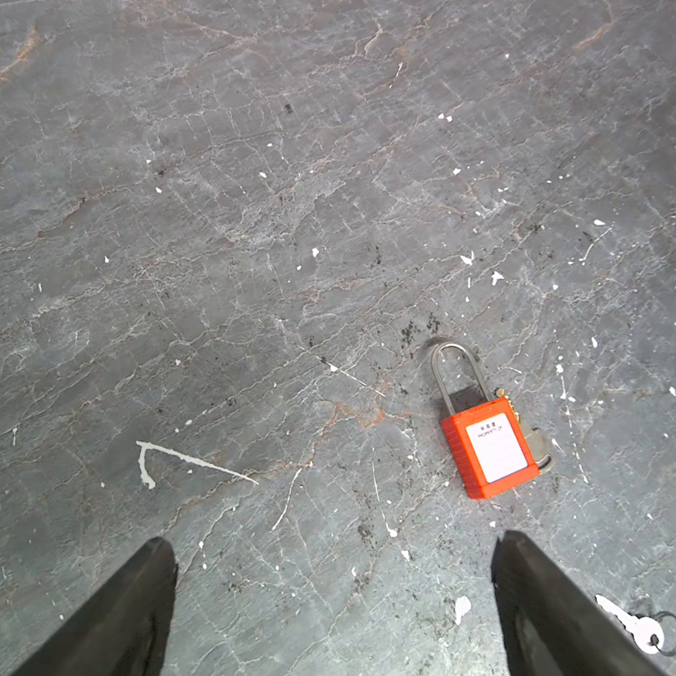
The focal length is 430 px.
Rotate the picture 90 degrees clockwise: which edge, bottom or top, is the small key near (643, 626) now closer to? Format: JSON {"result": "bottom"}
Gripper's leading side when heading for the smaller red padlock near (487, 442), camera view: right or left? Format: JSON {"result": "right"}
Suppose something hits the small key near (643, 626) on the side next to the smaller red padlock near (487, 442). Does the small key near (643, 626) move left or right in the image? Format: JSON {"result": "right"}
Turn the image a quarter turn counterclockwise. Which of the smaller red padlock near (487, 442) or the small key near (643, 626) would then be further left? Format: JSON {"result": "the smaller red padlock"}
